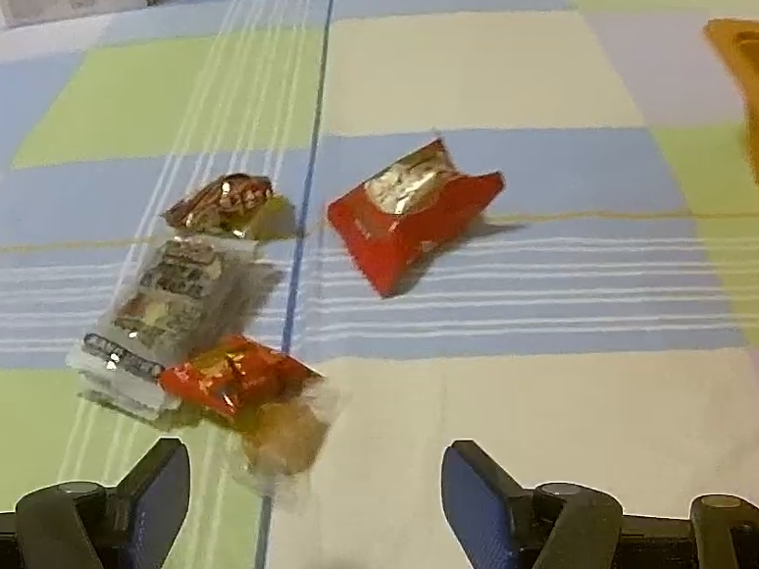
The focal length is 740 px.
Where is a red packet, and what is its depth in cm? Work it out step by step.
Location: (416, 205)
Edges: (352, 257), (455, 167)
Apparent span = √((455 - 352)² + (257 - 167)²) = 137 px
Actual span ≈ 5.4 cm
Distance = focal length × actual span / apparent span = 740 × 5.4 / 137 = 29.2 cm
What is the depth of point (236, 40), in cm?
47.8
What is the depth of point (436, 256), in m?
0.298
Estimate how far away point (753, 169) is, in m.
0.303
